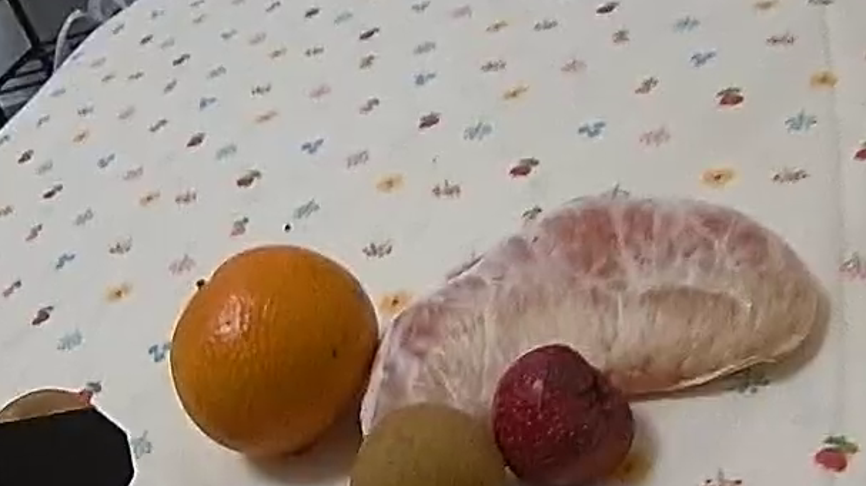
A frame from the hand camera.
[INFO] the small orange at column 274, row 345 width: 43 mm
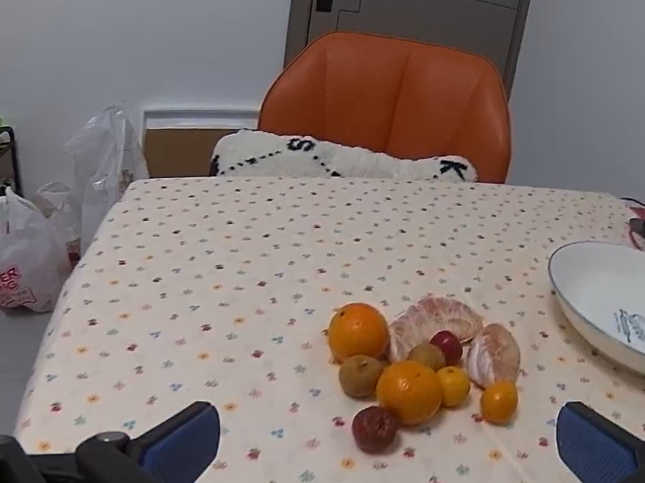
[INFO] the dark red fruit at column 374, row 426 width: 27 mm
